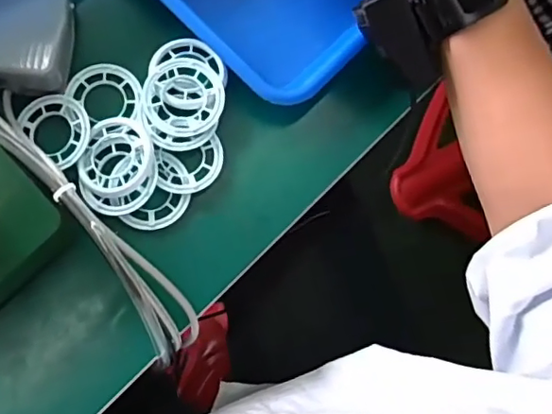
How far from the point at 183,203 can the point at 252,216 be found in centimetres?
9.4

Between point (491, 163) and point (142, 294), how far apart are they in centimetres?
25.0

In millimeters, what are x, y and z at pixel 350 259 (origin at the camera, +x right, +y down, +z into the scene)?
(79, 57, 624)

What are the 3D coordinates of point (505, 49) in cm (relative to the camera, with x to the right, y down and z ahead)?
(14.2, -9.9, 36.5)

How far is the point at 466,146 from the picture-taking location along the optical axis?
41.9 centimetres

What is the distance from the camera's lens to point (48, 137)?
0.386 meters

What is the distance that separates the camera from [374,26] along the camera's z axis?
1.225 feet

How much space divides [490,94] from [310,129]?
0.446 feet

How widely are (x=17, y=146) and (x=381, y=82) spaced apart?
10.62 inches

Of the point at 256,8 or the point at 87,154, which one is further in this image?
the point at 256,8

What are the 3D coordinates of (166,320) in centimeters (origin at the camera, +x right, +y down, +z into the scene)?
(-7.2, 7.4, 35.8)

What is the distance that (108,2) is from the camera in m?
0.435

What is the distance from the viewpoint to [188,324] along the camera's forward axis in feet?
1.231

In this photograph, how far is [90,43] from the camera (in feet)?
1.400

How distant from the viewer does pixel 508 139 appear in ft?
1.225

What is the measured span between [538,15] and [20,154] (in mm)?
667

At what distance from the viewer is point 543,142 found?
36.6 centimetres

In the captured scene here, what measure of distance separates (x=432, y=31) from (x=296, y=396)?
0.879 feet

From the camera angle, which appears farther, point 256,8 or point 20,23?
point 256,8

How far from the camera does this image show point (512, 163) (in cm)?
37.8
